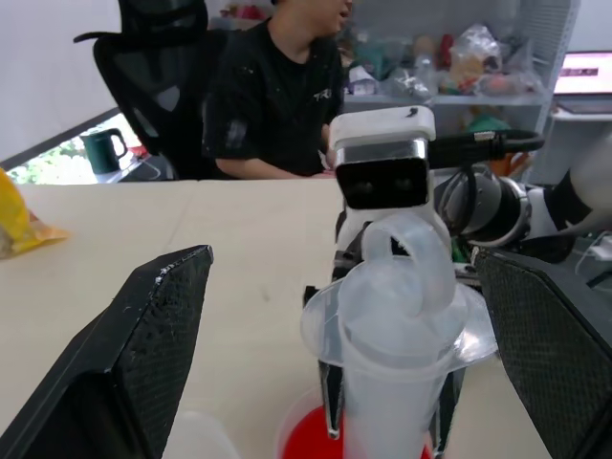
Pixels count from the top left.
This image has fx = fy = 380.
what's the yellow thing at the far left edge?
It looks like a yellow plastic packet lying on the table.

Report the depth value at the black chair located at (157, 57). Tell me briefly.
Somewhere near 100.5 cm.

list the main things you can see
A person at a table, an office chair, a second robot arm, clear plastic containers, something red, a dark mug, a yellow packet, cluttered shelves and a screen.

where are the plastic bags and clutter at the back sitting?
They're on the shelves behind the seated person.

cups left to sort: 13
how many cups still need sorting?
There are 13 cups left to sort.

